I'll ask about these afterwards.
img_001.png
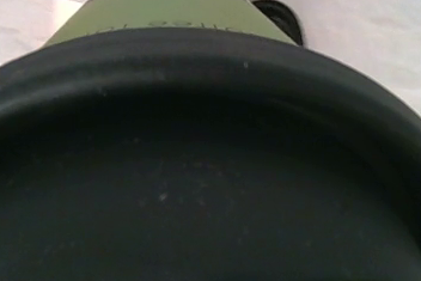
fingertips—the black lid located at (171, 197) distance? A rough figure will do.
Approx. 5cm
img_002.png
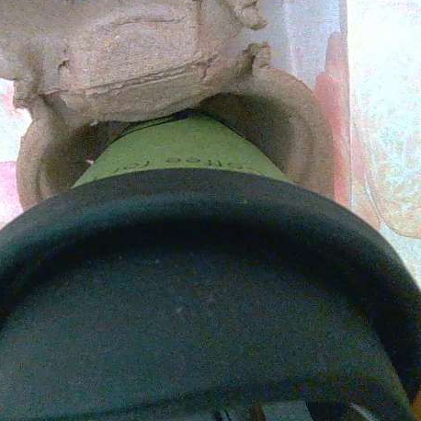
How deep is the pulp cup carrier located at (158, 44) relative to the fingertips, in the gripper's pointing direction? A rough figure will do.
Approx. 5cm
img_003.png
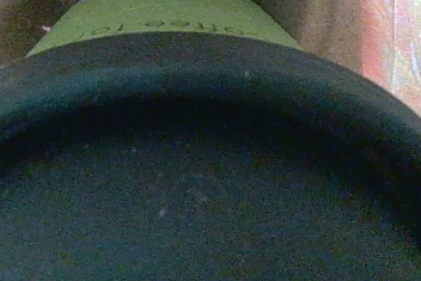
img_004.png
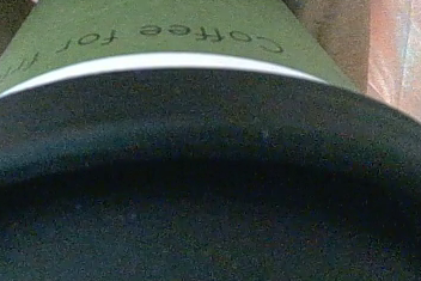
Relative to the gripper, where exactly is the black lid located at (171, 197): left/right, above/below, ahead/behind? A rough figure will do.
0cm to the left / 4cm up / 3cm back
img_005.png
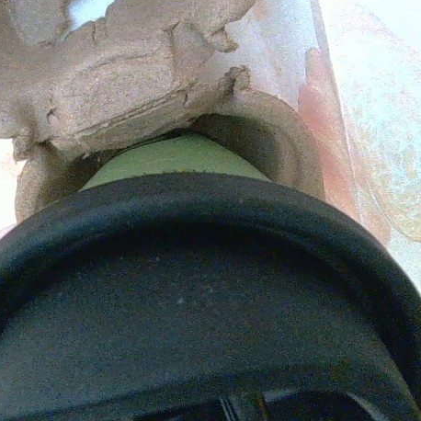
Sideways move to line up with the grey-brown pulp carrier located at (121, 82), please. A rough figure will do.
2cm to the left
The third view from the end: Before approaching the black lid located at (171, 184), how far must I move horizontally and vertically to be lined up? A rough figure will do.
0cm to the left / 4cm up
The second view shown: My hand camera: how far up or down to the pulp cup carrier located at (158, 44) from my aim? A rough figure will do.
7cm up
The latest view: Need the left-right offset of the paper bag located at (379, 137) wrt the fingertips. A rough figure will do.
9cm to the right
